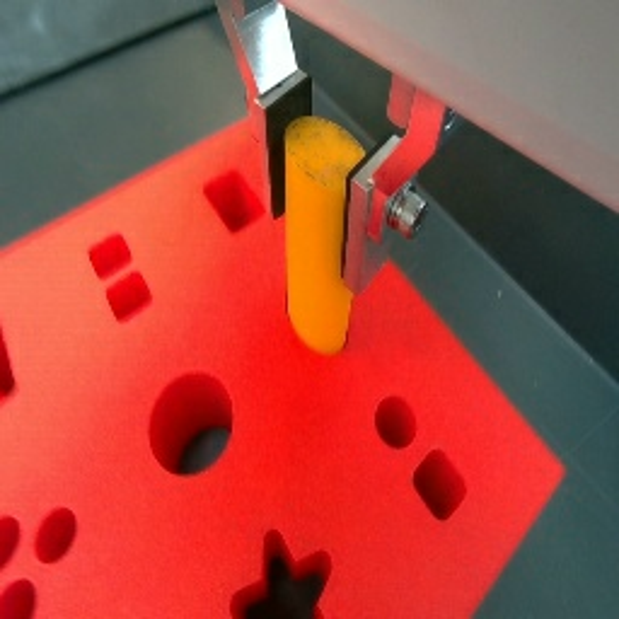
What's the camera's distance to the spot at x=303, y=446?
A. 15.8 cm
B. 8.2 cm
A.
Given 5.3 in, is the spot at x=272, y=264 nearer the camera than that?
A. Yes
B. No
B.
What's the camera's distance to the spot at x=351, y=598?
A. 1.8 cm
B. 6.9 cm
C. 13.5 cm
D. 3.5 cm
C.
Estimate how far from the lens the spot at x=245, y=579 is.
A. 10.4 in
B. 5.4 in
B.
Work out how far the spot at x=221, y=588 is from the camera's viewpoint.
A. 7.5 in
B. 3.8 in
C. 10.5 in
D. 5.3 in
D.
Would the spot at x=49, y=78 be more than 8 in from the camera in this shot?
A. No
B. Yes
B.
